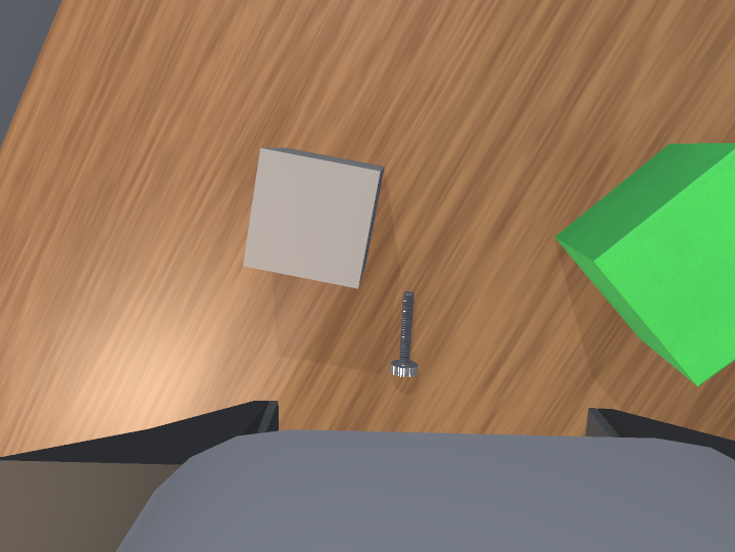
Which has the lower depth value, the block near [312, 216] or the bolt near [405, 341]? The block.
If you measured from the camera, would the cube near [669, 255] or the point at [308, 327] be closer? That would be the cube near [669, 255].
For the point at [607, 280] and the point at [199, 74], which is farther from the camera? The more distant is the point at [199, 74].
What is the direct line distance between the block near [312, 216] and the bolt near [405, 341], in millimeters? The distance is about 78 mm.
